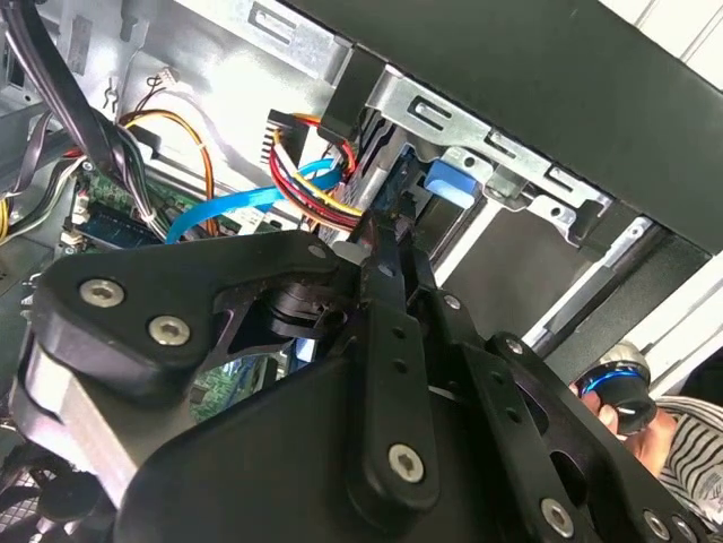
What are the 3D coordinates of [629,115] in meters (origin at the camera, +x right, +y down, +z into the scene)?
(0.073, -0.041, 0.120)

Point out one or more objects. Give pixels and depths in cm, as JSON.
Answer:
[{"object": "blue carrier", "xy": [452, 181], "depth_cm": 14.3}]

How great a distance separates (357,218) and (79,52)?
0.171m

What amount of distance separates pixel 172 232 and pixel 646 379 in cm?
40.1

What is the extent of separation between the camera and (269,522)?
55 mm

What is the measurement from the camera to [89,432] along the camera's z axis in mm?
65

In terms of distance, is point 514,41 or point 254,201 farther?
point 254,201

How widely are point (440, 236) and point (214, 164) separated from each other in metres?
0.202

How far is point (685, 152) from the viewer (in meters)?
0.125

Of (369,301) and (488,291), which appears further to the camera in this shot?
(488,291)

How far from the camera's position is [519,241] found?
237 millimetres

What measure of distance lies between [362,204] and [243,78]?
0.167m

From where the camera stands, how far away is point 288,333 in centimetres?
10.8

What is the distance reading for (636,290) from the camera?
0.490 feet

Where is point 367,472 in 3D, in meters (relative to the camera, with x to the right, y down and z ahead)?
(0.001, 0.027, 0.059)

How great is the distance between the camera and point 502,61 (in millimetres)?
113

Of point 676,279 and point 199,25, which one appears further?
point 199,25

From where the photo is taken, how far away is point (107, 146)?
188 mm
